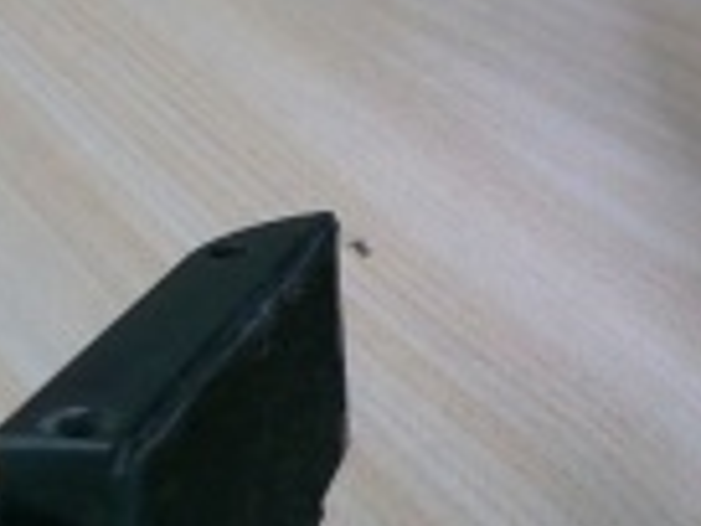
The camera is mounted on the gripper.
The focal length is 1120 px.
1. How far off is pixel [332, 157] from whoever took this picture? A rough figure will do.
20cm.
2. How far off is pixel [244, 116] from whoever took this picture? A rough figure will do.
22cm.
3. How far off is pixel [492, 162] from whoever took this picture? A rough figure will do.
19cm.
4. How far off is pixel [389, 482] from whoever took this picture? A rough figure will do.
17cm.
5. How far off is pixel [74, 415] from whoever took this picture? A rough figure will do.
7cm.
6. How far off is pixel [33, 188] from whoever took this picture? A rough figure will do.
22cm.
